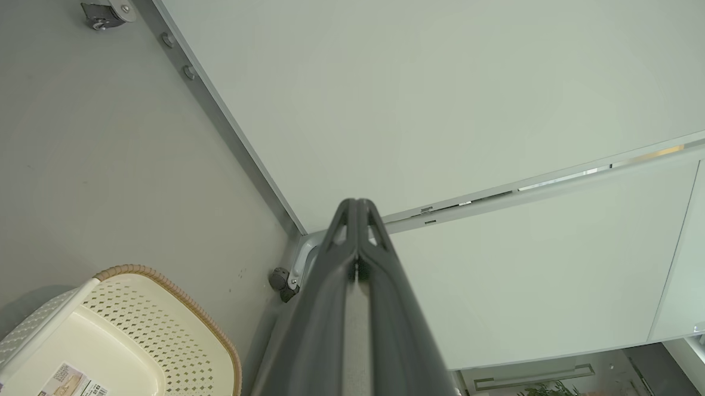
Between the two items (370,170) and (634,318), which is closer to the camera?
(370,170)

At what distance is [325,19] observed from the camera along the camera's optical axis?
0.617 meters

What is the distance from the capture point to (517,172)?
2.635ft

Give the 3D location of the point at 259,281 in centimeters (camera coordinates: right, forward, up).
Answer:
(-25.7, 80.8, -23.1)

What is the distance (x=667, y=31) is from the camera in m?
0.573

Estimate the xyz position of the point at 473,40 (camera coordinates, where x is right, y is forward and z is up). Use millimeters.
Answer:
(263, 623, 341)

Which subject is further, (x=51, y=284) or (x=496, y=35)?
(x=496, y=35)

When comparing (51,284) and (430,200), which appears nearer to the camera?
(51,284)

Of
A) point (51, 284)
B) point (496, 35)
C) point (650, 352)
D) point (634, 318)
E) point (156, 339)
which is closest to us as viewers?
point (51, 284)

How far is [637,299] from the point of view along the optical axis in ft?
3.506

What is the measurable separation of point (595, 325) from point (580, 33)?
3.792 ft

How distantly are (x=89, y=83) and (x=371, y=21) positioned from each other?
559 mm

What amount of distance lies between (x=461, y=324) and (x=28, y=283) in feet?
4.251

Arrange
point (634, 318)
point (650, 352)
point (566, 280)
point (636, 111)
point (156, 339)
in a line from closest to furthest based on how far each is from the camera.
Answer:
point (156, 339)
point (636, 111)
point (566, 280)
point (634, 318)
point (650, 352)

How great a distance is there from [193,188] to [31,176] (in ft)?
0.973

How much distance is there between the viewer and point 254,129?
779mm

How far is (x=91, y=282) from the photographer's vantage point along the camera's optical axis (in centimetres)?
30.4

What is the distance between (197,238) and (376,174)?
48.6 centimetres

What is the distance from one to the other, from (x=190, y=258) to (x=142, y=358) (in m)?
0.203

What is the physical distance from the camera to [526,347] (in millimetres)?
1289

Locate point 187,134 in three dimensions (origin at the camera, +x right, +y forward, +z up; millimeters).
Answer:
(-403, 699, 156)

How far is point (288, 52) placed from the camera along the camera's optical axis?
2.169 feet

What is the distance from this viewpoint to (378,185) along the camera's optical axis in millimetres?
859
